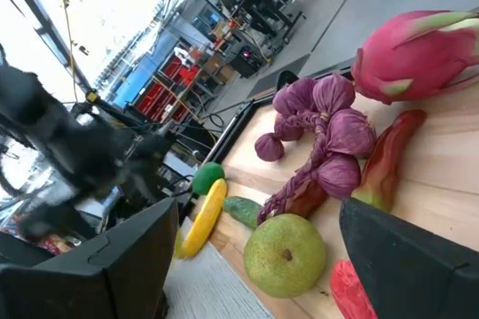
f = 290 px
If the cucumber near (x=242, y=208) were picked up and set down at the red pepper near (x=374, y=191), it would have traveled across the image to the right.
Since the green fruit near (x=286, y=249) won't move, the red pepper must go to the left in the image to meet it.
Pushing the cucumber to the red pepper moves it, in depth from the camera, closer
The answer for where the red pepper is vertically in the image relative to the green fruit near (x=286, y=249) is up.
